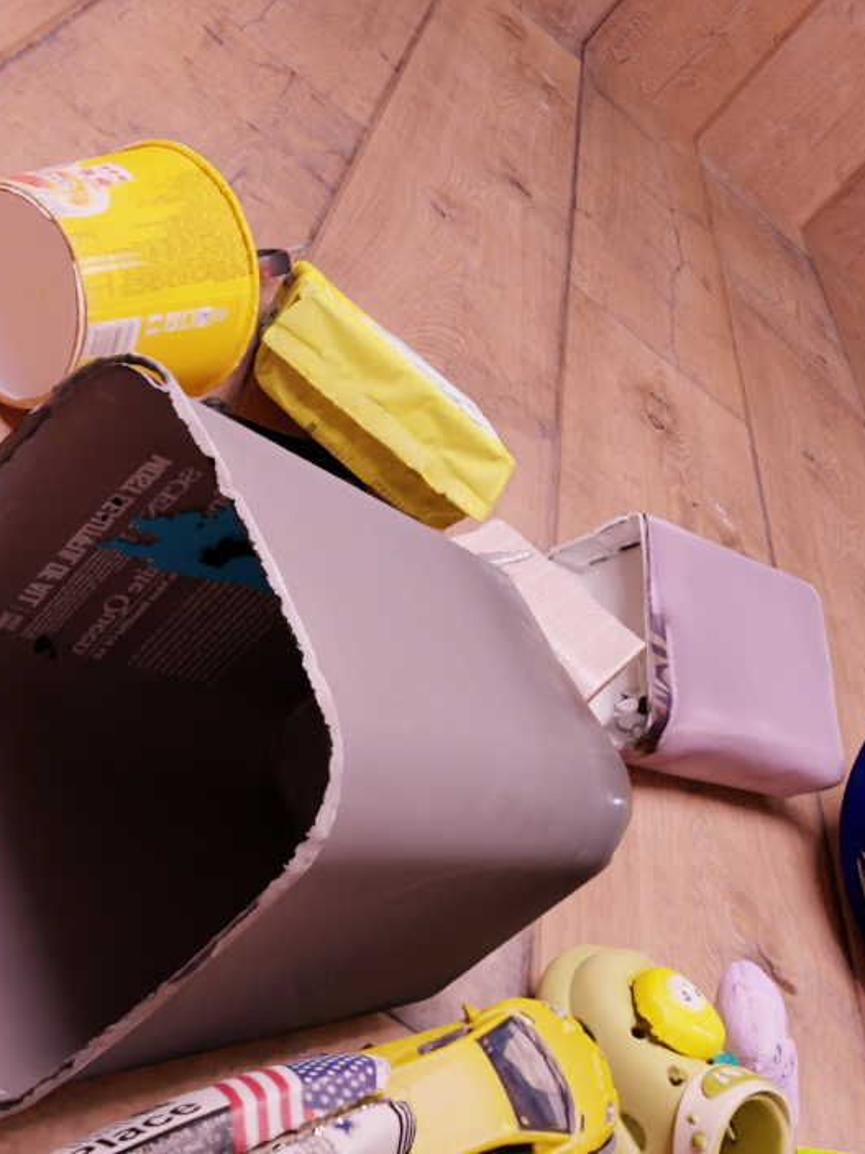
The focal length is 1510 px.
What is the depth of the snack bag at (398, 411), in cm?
90.6
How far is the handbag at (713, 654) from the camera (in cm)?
93.9
